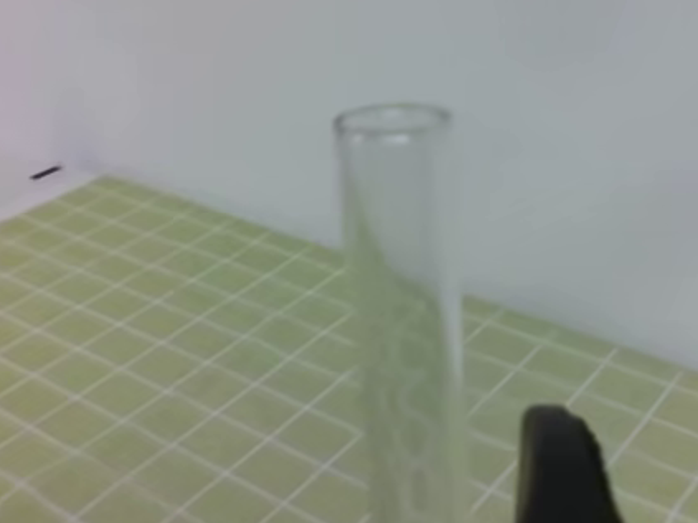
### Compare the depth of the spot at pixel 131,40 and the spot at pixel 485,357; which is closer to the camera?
spot at pixel 485,357

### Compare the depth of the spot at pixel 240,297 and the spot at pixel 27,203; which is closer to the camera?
spot at pixel 240,297

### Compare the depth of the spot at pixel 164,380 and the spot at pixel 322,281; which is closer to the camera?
spot at pixel 164,380

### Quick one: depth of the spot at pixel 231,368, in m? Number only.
0.715

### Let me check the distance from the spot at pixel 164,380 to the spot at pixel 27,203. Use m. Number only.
0.367

